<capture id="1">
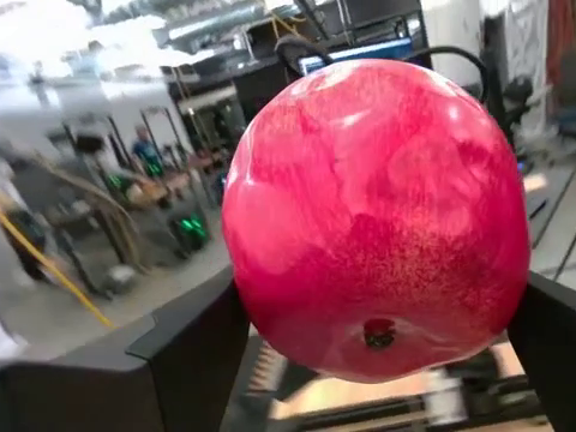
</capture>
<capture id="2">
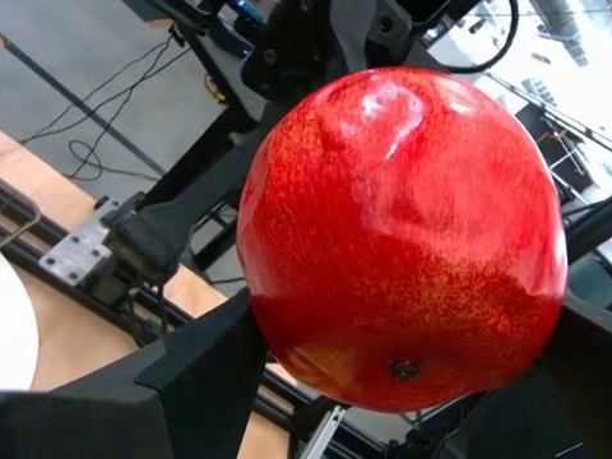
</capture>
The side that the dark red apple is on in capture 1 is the right.
